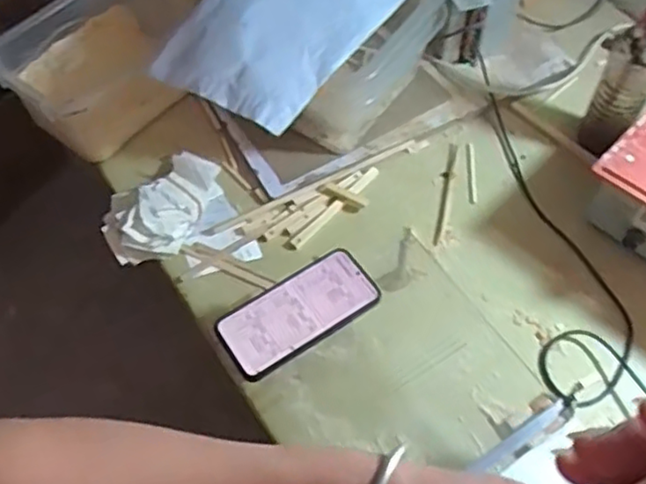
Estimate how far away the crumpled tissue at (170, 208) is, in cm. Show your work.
Edges: (107, 244), (221, 169)
Actual size parallel to the image plane ≈ 17.6 cm
Size in pixels = sqrt((221 - 107)^2 + (244 - 169)^2) = 136 px
Focal length ≈ 660 px
Distance = focal length * actual size / size in pixels = 660 * 17.6 / 136 = 85.4 cm
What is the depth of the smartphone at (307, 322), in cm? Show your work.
Edges: (229, 357), (365, 271)
Actual size parallel to the image plane ≈ 17.0 cm
Size in pixels = sqrt((365 - 229)^2 + (357 - 271)^2) = 161 px
Distance = focal length * actual size / size in pixels = 660 * 17.0 / 161 = 69.7 cm
